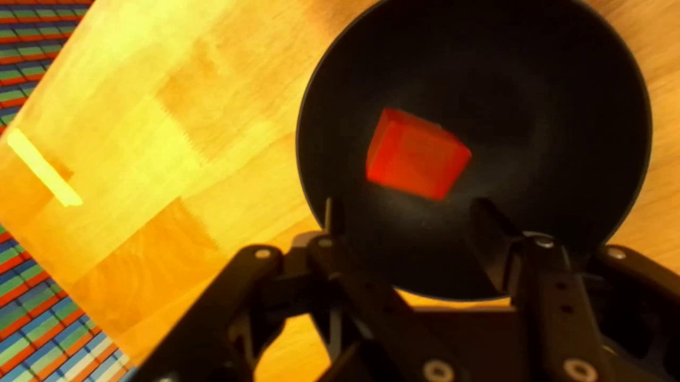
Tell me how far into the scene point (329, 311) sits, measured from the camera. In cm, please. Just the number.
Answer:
10.7
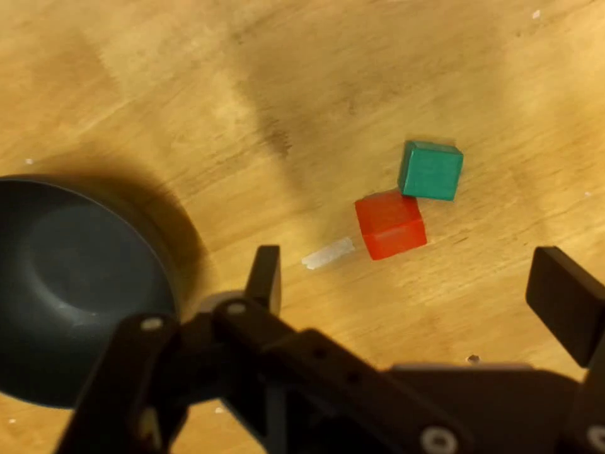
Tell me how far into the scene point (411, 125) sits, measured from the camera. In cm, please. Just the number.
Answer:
31.5
